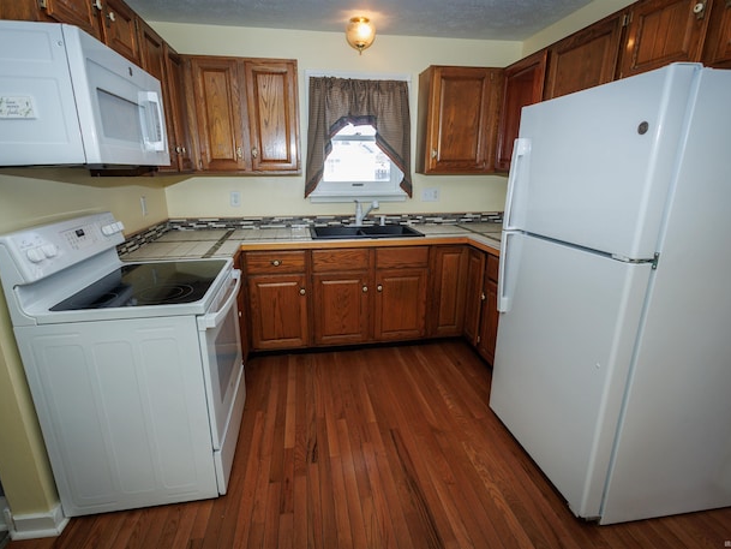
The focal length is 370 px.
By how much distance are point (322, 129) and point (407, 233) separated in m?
1.02

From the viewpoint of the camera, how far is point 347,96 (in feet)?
8.88

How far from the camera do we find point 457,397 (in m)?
2.29

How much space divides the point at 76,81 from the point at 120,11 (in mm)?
814

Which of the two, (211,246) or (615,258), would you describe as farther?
(211,246)

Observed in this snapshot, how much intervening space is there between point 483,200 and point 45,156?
2.98 m

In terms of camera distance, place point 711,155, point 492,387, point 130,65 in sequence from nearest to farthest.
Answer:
point 711,155, point 130,65, point 492,387

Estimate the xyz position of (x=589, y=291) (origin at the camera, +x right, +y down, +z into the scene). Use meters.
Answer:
(0.82, 0.06, 1.36)

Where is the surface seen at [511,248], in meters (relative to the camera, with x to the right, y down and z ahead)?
(0.71, -0.13, 1.80)

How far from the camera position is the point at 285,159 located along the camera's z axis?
2630mm

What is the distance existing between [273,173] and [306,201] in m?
0.41

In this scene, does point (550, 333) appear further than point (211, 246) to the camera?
No

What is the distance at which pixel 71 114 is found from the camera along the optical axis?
3.57 feet

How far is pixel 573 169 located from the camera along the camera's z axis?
143 cm

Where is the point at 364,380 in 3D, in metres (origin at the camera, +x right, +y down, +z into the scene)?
(-0.01, 0.71, 2.46)

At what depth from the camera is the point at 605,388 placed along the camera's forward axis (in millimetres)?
1324

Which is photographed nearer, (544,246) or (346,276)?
(544,246)

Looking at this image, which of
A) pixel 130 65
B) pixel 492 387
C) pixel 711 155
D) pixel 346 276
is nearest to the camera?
pixel 711 155

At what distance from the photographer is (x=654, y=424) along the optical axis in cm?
138

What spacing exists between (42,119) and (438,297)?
2.39m

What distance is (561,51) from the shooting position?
2123mm

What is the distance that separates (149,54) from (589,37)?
7.50 feet

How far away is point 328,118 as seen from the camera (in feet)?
8.93
